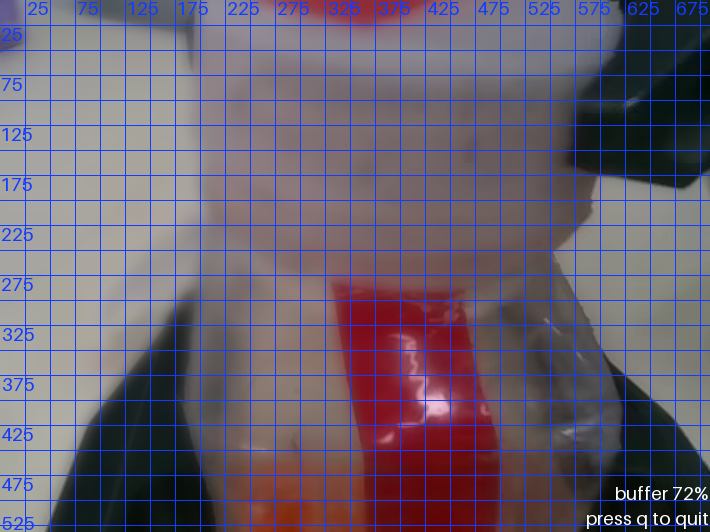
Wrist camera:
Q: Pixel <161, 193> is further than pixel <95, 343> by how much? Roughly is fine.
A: 0.12 meters
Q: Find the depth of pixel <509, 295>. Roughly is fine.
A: 0.06 meters
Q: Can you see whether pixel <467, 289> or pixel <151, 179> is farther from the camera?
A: pixel <151, 179>
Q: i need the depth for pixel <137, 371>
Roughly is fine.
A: 0.07 meters
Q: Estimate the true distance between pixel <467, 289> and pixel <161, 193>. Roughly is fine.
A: 0.38 meters
